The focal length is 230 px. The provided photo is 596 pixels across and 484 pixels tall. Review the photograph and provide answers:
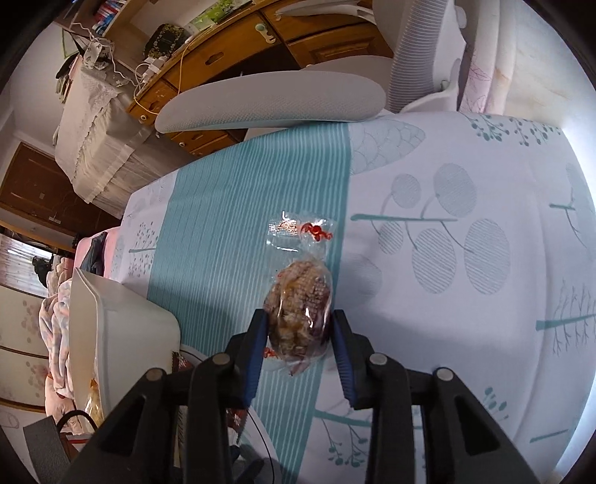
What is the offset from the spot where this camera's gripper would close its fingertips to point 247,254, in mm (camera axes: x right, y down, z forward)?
(-40, -38, 42)

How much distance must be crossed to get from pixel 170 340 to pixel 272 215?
5.54 inches

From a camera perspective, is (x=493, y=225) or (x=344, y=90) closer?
(x=493, y=225)

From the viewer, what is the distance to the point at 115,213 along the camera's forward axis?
1.680 meters

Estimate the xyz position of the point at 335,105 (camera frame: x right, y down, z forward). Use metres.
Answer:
(0.028, -0.116, 0.146)

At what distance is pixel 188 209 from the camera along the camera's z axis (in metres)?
0.225

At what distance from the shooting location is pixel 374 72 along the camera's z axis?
1.308 ft

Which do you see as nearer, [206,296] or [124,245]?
[206,296]

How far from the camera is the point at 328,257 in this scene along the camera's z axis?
141 millimetres

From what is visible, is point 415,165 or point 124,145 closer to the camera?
point 415,165

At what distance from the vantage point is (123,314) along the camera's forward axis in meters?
0.131

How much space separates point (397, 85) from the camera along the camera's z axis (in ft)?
0.572

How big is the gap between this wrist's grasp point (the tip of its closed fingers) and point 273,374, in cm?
4.8

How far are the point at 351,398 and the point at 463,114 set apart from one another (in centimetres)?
19.2

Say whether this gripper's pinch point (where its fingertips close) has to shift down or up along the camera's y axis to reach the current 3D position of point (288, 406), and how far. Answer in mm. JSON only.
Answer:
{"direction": "down", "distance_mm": 63}

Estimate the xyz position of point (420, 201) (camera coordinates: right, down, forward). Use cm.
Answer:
(7.3, -3.3, 12.1)

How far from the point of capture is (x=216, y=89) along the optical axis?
6.30 inches

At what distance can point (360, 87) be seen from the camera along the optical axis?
139mm

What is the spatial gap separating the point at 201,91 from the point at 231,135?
0.970 metres

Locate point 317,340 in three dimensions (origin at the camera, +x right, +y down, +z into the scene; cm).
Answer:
(0.9, 4.2, 10.8)

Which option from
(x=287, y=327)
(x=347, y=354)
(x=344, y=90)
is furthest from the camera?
(x=344, y=90)

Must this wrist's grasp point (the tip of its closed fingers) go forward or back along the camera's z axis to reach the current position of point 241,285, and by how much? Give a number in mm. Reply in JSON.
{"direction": "forward", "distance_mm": 37}

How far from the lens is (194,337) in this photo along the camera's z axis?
0.585 ft

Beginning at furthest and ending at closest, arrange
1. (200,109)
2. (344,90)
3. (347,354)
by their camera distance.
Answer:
(200,109) > (344,90) > (347,354)

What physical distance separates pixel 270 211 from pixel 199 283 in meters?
0.090

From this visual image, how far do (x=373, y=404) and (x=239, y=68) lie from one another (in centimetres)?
109.2

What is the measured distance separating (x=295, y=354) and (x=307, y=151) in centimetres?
14.6
